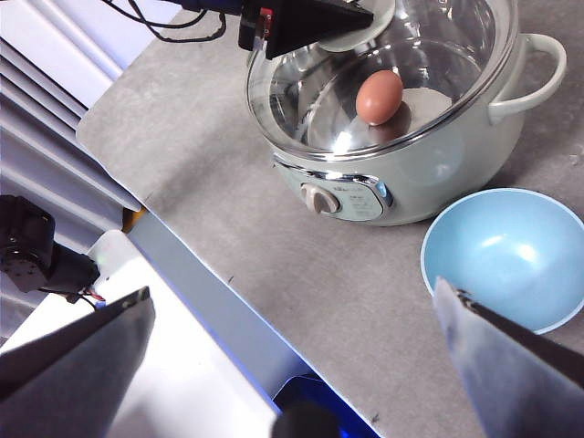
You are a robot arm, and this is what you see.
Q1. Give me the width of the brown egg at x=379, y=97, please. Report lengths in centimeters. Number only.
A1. 5.3

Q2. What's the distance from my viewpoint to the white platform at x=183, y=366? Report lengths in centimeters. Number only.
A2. 45.4

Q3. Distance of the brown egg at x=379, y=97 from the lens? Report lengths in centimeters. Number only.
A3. 39.8

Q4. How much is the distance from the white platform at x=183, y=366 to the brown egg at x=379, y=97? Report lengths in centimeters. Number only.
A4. 35.1

